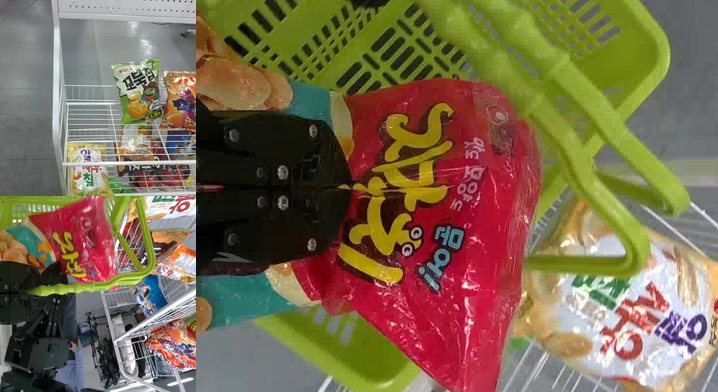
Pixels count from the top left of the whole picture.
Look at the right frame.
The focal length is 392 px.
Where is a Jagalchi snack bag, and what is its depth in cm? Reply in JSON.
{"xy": [449, 178], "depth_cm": 18.0}
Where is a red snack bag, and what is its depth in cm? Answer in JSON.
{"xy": [487, 164], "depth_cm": 17.9}
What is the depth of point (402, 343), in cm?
17.1
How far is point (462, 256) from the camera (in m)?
0.168
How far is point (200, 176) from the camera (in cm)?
9.7
